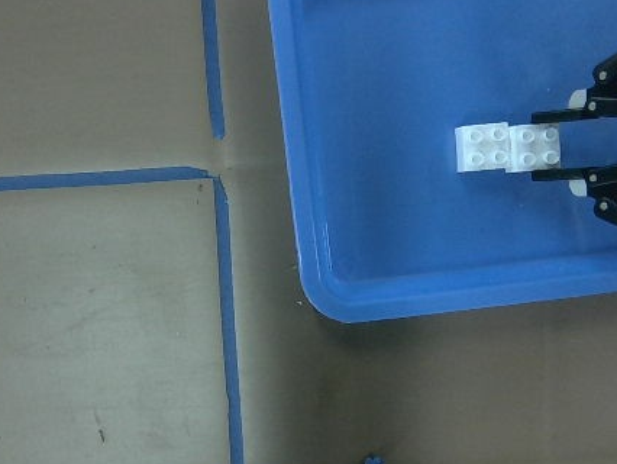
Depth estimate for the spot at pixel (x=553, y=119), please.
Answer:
18.3 in
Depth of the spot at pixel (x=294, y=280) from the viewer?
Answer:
19.8 in
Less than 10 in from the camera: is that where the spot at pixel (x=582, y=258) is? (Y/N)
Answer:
N
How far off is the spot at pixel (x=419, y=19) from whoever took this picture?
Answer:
19.5 in
